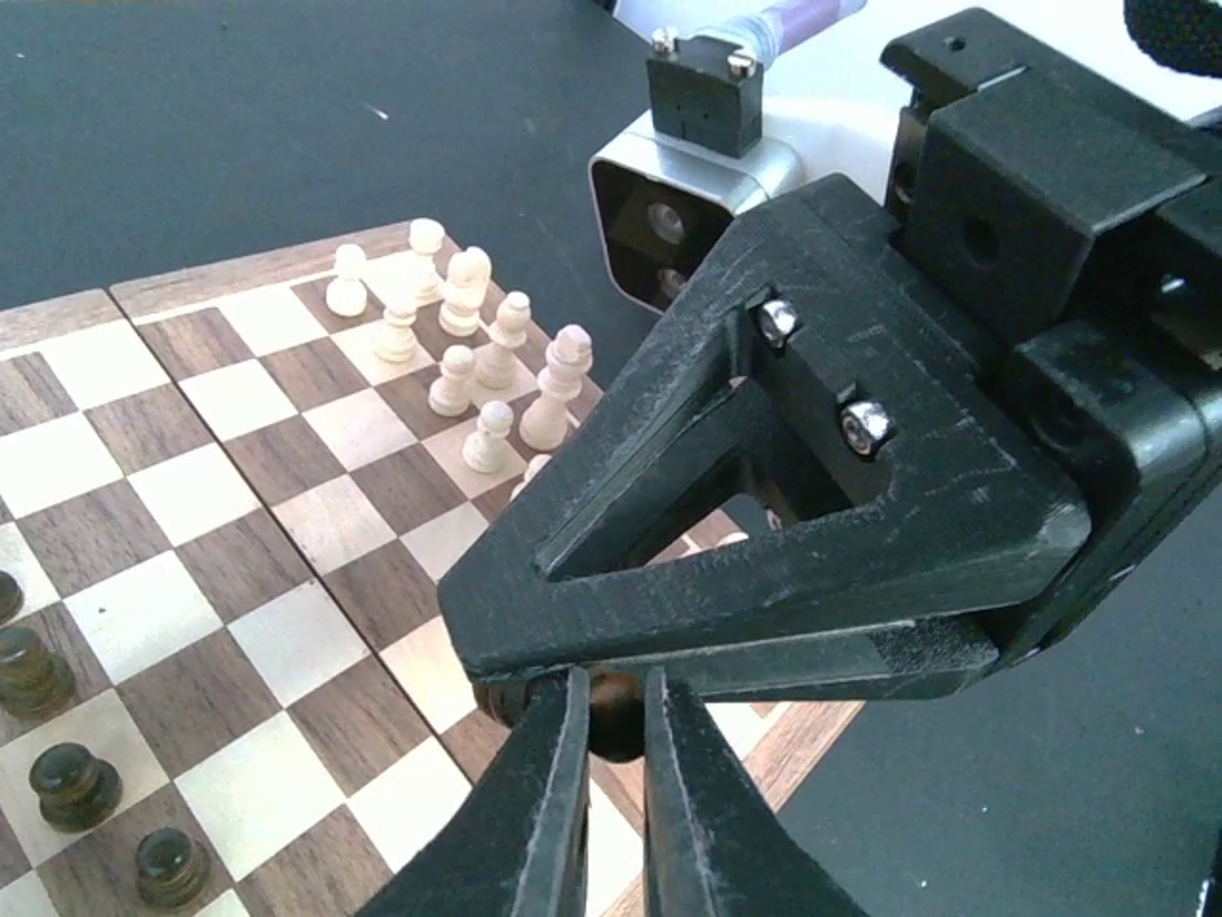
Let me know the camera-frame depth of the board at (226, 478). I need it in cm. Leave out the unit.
24.0
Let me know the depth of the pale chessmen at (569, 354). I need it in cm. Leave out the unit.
26.1
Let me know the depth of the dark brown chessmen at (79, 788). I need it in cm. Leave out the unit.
16.0
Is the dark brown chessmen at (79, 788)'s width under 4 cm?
yes
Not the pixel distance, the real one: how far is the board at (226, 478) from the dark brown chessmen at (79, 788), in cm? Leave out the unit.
10.3
